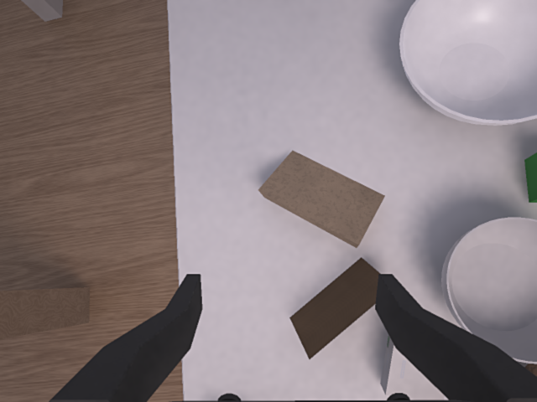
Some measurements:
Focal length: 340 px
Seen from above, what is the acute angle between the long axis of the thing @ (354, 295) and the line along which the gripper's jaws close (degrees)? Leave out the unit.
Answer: 39
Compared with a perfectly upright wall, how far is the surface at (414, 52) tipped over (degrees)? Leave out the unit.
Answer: 41
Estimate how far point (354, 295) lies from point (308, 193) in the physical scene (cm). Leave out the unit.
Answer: 11
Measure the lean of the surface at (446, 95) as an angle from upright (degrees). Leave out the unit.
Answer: 80
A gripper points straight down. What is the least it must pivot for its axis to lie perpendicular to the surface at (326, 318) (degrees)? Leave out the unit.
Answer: 55
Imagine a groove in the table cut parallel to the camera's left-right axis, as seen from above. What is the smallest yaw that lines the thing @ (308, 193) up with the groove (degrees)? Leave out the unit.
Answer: 31
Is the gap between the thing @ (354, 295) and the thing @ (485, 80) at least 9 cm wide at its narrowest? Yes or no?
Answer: Yes
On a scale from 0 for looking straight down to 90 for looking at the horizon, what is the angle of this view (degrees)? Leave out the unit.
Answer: 16
